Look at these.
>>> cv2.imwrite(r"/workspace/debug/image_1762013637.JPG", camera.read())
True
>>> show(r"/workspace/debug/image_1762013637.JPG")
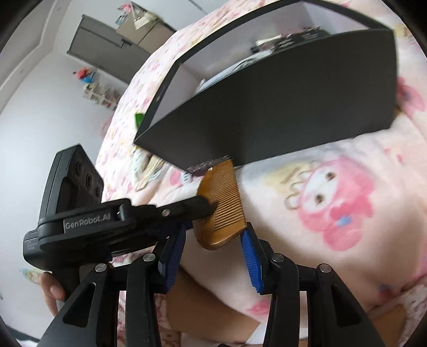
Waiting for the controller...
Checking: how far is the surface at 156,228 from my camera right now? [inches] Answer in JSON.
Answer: {"answer_in": 4.1}
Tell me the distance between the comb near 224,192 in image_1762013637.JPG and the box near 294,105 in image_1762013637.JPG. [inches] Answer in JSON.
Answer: {"answer_in": 3.7}
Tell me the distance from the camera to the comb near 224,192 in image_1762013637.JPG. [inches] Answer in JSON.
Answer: {"answer_in": 5.8}
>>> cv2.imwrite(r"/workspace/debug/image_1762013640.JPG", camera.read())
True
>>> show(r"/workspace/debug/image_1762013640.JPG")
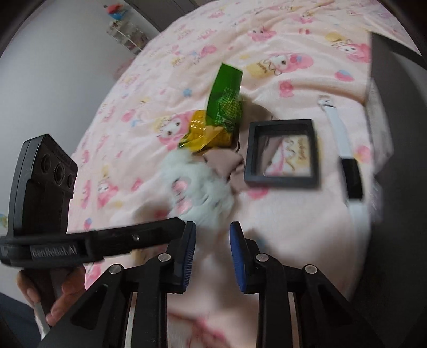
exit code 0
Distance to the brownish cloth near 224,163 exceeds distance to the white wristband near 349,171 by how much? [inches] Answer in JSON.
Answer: {"answer_in": 2.4}
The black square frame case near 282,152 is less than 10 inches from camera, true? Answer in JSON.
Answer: {"answer": true}
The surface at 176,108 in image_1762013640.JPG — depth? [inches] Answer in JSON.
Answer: {"answer_in": 10.6}
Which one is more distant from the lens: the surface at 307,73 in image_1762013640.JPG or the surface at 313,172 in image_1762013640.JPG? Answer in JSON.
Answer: {"answer": "surface at 307,73 in image_1762013640.JPG"}
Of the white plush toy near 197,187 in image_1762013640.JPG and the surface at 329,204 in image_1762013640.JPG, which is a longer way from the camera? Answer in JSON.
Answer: {"answer": "white plush toy near 197,187 in image_1762013640.JPG"}
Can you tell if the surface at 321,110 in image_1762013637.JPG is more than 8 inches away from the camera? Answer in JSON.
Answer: {"answer": false}
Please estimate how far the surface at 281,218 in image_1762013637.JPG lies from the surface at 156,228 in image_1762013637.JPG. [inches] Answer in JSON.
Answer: {"answer_in": 3.5}
